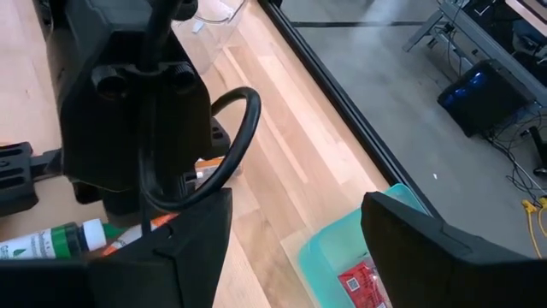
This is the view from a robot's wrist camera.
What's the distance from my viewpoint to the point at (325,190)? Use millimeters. 420mm from the camera.
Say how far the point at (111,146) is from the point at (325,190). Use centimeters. Around 34.4cm.
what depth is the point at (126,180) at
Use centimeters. Estimated at 12.8cm.
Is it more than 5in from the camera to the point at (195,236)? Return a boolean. False
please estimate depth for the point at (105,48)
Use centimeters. Approximately 9.5cm.
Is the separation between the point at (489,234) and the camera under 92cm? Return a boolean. False
